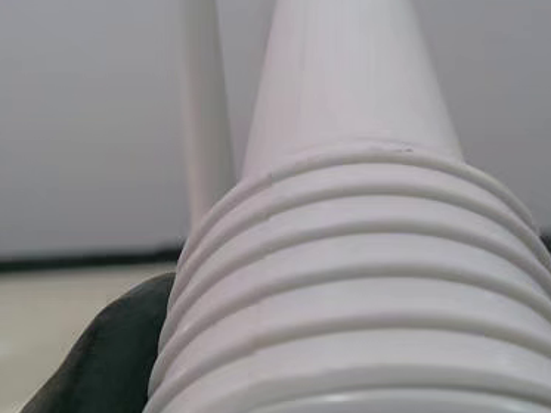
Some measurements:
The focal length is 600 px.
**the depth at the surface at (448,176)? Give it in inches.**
2.4

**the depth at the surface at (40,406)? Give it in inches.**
2.4

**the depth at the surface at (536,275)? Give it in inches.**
2.4

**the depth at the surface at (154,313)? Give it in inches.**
2.8

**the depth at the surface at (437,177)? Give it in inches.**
2.4

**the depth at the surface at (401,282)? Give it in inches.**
2.1

